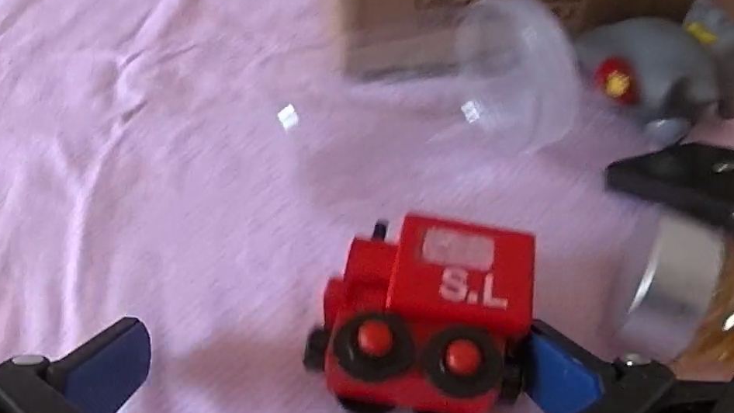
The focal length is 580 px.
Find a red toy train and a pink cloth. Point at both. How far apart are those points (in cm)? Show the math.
Red toy train: at (426, 316), depth ≈ 12.1 cm
Pink cloth: at (103, 165), depth ≈ 19.6 cm
Difference in the image plane ≈ 10.8 cm
Depth difference = 19.6 − 12.1 = 7.5 cm
Total distance = √(difference in the image plane² + depth difference²) = √(10.8² + 7.5²) = 13.1 cm
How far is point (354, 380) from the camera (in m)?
0.12
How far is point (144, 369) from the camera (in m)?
0.14
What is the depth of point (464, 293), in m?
0.12
